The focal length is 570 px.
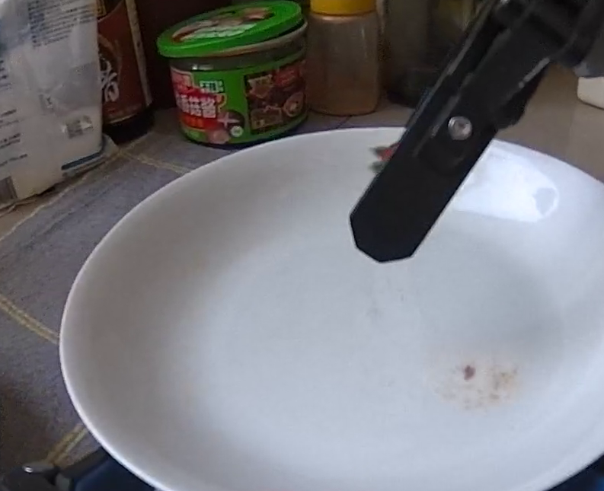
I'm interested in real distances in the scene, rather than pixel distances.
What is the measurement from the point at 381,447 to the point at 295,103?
0.970ft

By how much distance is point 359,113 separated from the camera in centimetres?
41.8

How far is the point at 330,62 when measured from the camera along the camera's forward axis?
0.400 m

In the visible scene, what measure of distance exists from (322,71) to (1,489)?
0.367 metres

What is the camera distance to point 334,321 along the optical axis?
0.174 metres

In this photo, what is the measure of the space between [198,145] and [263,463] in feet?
0.969

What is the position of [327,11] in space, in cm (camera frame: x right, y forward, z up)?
(1.6, 37.9, 16.5)

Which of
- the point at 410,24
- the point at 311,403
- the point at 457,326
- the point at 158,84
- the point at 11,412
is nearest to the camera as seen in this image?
the point at 311,403

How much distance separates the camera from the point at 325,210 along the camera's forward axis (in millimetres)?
220

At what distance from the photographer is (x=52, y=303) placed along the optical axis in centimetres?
27.2

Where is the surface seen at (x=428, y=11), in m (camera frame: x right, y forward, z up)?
(0.087, 0.378, 0.170)

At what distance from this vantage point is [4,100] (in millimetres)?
326

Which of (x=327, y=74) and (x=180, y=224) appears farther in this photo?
(x=327, y=74)

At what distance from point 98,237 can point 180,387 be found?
0.190m

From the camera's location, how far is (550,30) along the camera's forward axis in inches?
3.82

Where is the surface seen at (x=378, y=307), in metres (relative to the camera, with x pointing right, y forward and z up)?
(0.024, 0.179, -0.020)

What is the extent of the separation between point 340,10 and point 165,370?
306 millimetres

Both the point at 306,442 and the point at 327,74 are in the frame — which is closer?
the point at 306,442

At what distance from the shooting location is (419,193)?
0.438ft

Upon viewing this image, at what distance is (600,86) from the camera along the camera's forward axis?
16.02 inches

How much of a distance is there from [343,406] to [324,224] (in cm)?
8.4

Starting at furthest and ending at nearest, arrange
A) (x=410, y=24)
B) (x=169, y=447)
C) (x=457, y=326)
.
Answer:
(x=410, y=24)
(x=457, y=326)
(x=169, y=447)

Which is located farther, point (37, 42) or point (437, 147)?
point (37, 42)
